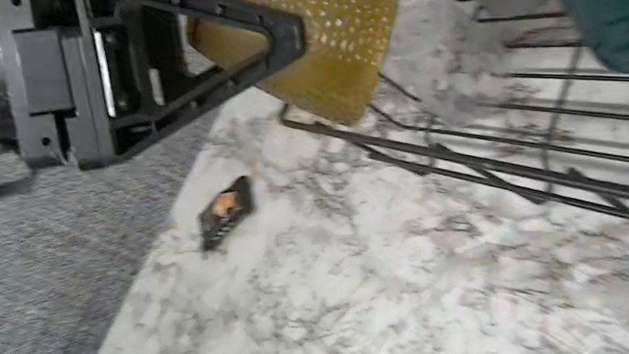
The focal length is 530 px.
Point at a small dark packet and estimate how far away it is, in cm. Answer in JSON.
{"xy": [230, 208], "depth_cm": 62.5}
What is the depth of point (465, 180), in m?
0.431
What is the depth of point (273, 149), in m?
0.658
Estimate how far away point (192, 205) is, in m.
0.734
